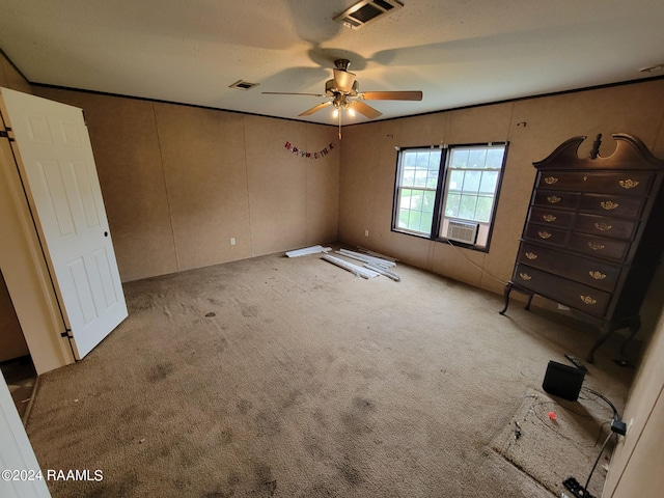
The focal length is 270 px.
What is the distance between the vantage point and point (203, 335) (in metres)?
2.71

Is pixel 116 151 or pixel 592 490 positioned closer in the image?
pixel 592 490

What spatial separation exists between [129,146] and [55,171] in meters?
1.66

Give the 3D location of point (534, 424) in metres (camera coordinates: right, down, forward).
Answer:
(1.37, 1.19, 1.83)

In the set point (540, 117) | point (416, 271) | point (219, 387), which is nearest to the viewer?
point (219, 387)

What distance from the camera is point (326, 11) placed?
1.57 meters

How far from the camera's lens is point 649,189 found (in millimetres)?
2074

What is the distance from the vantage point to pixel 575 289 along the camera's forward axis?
8.29ft

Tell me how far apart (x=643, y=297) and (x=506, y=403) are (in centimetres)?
174

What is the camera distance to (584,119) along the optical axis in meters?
2.81

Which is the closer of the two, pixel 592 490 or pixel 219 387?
pixel 592 490

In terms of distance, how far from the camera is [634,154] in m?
2.12

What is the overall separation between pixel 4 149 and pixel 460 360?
3834 millimetres

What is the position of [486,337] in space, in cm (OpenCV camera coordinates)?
(158, 91, 276)

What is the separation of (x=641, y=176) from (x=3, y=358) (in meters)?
5.44

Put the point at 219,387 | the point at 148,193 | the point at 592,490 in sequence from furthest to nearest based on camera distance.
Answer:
the point at 148,193 → the point at 219,387 → the point at 592,490

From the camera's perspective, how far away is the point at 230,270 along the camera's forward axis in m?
4.42

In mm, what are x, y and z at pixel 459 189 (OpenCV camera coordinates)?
(1901, -892, 4039)

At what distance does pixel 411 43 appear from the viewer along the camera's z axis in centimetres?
193

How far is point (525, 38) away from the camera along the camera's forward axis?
182 centimetres

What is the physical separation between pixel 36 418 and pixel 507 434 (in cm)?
310

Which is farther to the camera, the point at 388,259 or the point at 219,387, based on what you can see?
the point at 388,259

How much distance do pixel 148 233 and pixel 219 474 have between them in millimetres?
3493
